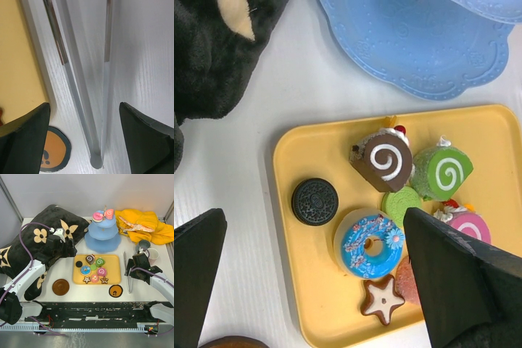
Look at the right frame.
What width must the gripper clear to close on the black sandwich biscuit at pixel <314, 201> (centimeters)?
~4.6 centimeters
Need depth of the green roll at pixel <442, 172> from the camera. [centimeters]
~31.9 centimeters
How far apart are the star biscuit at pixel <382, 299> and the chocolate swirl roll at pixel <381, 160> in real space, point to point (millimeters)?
~143 millimeters
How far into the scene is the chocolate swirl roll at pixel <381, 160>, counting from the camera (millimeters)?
~300 millimeters
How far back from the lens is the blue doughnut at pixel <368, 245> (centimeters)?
~31.3 centimeters
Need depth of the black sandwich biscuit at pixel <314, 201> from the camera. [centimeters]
~30.1 centimeters
